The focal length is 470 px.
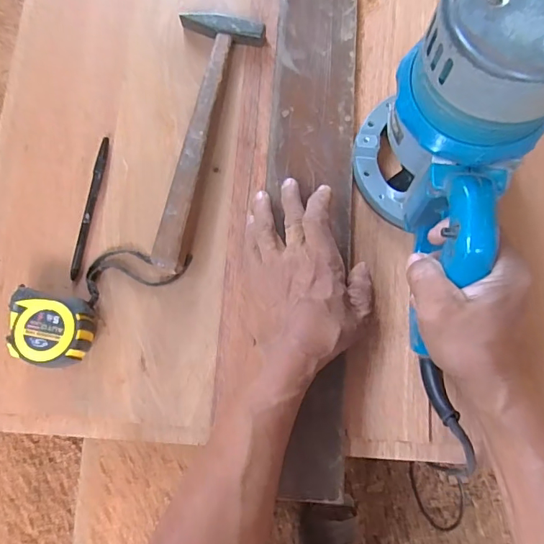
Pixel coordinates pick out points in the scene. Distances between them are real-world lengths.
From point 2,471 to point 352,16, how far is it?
2.059 feet

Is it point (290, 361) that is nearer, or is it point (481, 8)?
point (481, 8)

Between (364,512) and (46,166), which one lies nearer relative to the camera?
(46,166)

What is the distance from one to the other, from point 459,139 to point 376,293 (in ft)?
0.550

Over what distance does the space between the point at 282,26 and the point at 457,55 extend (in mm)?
282

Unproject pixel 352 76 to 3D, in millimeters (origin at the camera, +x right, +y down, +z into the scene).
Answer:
(84, -203, 483)

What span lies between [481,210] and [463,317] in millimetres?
74

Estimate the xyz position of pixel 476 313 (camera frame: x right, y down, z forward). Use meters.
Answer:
(0.137, 0.028, 0.310)

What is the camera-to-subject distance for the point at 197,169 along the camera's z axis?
452 millimetres

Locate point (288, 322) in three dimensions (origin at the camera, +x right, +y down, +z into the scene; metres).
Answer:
(0.014, 0.041, 0.384)

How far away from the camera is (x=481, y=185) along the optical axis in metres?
0.323

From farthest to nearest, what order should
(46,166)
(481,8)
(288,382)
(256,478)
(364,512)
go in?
(364,512) > (46,166) > (288,382) > (256,478) > (481,8)

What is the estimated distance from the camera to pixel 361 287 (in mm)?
419

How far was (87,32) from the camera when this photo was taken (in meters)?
0.513

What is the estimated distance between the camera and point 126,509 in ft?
1.482

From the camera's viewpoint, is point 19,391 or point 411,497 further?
point 411,497

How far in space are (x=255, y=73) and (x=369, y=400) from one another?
1.159 feet

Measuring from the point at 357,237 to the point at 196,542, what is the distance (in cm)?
29.4

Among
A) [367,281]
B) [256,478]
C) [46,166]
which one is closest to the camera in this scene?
[256,478]

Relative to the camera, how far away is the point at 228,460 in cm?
32.6

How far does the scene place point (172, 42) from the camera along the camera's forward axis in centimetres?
51.0

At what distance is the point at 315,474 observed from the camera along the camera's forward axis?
1.310 feet

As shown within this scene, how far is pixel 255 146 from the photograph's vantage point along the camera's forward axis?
18.98 inches
